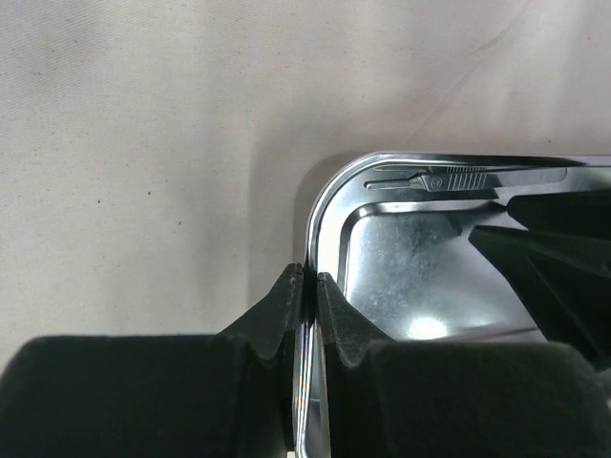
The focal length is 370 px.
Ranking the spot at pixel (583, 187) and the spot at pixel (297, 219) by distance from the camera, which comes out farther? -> the spot at pixel (583, 187)
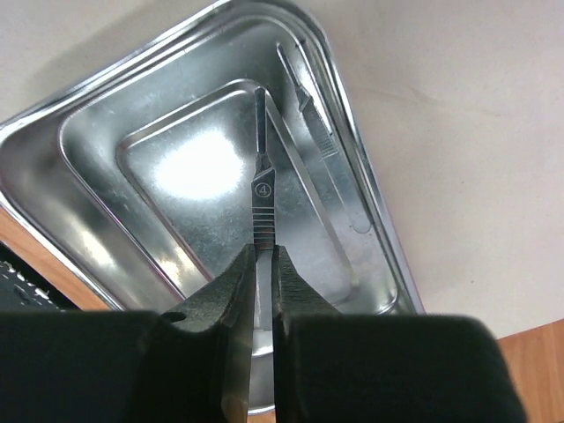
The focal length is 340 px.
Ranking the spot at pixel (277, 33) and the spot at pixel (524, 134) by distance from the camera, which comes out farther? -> the spot at pixel (524, 134)
